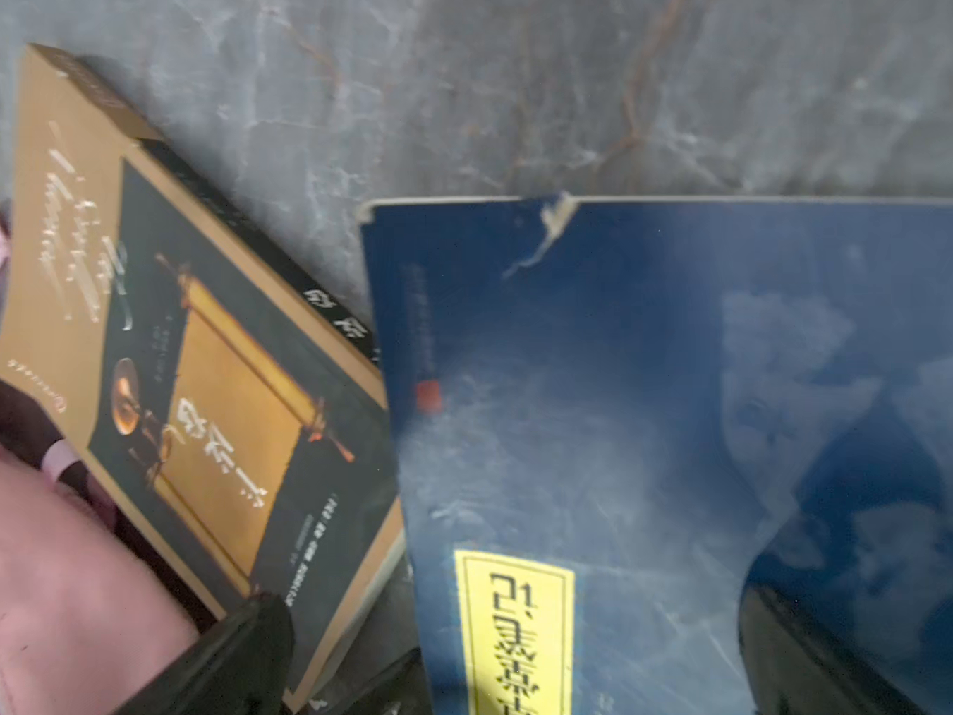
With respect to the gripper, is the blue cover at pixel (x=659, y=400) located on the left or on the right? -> right
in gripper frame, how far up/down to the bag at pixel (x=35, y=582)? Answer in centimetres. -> down: 9 cm
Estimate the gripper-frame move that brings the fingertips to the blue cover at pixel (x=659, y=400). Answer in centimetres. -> right: 3 cm, then up: 4 cm, then forward: 1 cm
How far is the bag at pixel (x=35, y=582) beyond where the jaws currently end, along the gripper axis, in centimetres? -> about 7 cm
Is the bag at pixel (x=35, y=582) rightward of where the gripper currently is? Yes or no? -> no
